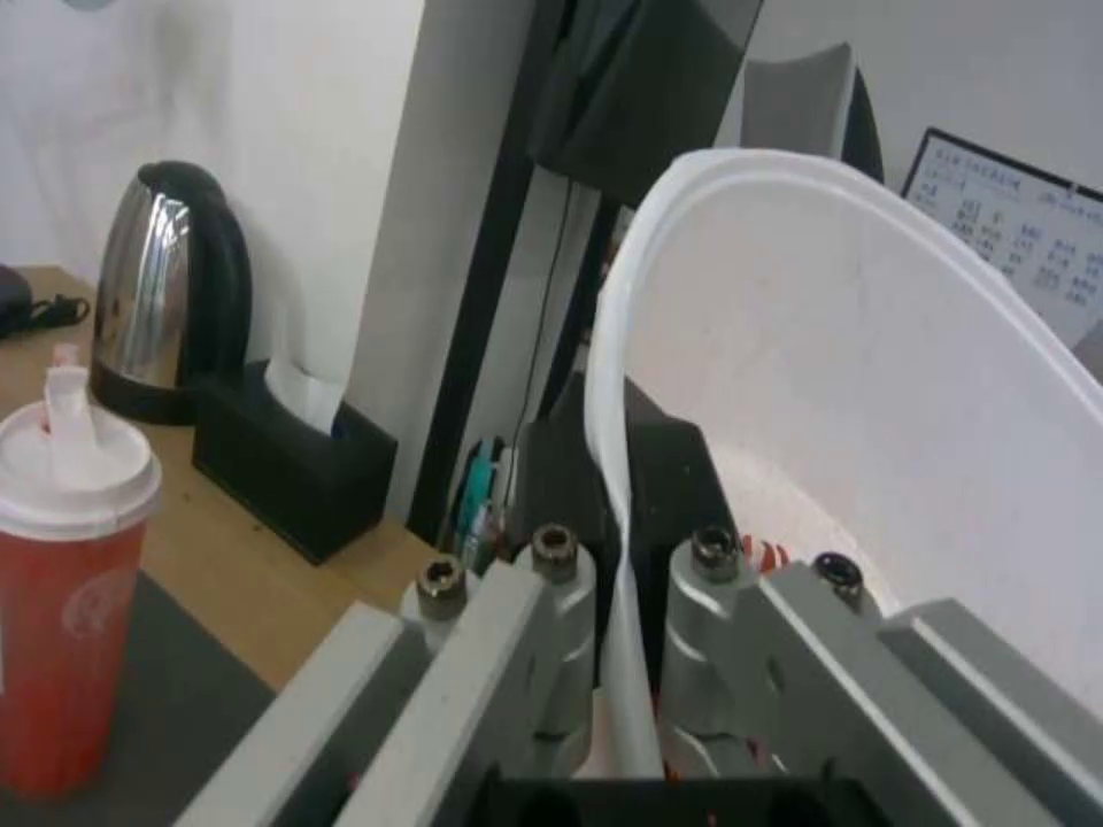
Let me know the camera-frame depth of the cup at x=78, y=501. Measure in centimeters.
About 31.6 cm.
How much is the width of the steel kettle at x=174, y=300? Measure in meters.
About 0.199 m.
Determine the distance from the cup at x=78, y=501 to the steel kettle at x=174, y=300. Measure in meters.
About 0.442 m.
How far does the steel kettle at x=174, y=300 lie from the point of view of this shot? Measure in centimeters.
About 68.4 cm.
